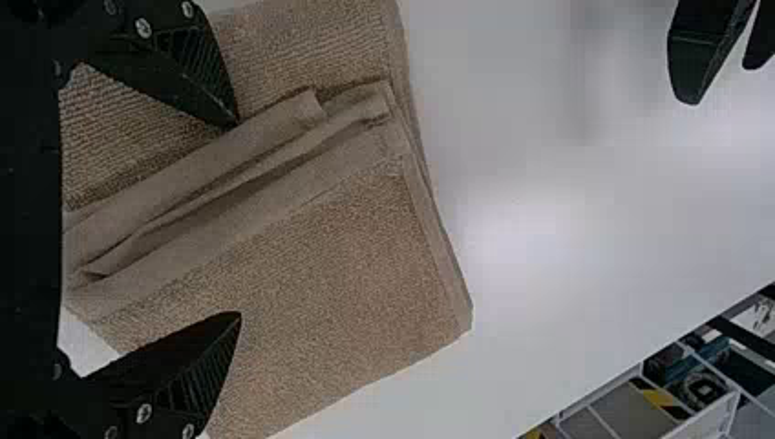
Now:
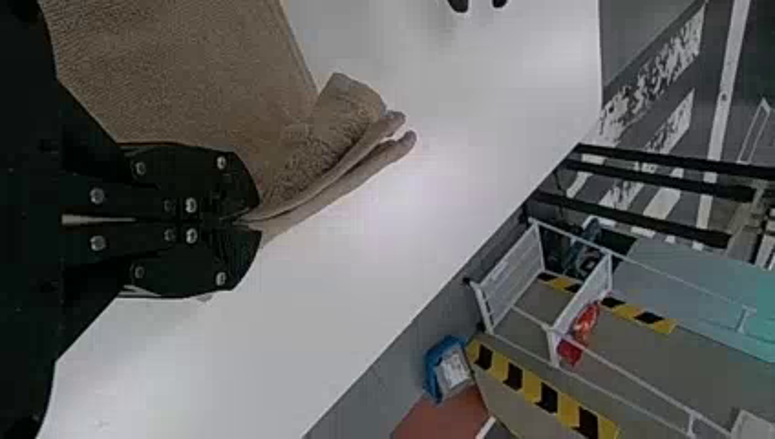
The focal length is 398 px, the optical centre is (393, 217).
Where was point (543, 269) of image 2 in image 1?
[640, 374]
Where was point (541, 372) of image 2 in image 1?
out of view
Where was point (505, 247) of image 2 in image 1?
hidden
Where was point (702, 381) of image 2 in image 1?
out of view
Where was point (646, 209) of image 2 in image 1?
out of view
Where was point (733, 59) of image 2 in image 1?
out of view
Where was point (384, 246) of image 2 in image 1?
[465, 375]
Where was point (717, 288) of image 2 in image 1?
out of view
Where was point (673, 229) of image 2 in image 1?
out of view
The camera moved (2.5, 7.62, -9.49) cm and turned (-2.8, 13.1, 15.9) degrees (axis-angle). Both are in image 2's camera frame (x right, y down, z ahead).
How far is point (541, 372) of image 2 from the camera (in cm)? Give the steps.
Same point in image 1: out of view, so can't triangulate
Estimated depth ~ 193.8 cm
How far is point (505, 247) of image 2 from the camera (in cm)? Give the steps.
Same point in image 1: hidden, so can't triangulate
Estimated depth ~ 218.2 cm
